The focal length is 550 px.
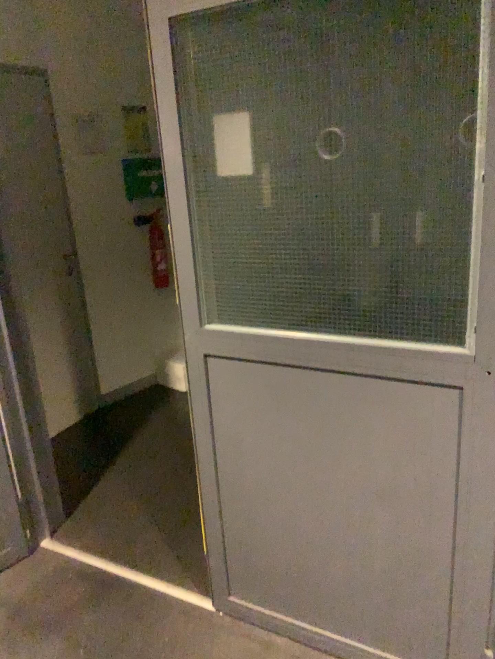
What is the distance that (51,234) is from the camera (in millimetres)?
3174

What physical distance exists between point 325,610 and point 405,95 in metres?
1.45

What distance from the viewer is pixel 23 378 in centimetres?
219

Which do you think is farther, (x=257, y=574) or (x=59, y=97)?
(x=59, y=97)

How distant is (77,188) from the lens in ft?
10.7

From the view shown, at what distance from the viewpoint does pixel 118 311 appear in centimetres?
366

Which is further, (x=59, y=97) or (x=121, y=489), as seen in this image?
(x=59, y=97)

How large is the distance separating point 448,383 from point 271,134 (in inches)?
28.6

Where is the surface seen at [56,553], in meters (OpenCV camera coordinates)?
(-0.78, 0.95, 2.25)

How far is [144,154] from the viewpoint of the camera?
11.9 ft

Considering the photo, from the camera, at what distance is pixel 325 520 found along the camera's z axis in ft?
5.12

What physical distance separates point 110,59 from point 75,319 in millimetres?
1589

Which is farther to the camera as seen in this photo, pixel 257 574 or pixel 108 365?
pixel 108 365

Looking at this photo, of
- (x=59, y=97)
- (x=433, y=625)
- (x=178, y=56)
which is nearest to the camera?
(x=178, y=56)

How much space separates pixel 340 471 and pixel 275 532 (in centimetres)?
33

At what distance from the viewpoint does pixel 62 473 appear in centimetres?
247

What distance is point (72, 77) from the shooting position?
3.13m

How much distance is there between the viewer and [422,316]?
1289mm

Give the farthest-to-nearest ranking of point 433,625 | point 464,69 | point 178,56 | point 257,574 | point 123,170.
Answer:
point 123,170 > point 257,574 > point 433,625 > point 178,56 > point 464,69

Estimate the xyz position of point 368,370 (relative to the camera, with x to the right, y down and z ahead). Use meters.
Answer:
(0.30, 0.12, 1.36)

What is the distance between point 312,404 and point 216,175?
25.8 inches

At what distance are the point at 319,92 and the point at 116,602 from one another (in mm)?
1817

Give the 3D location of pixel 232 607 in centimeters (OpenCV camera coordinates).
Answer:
(-5, 97, 186)
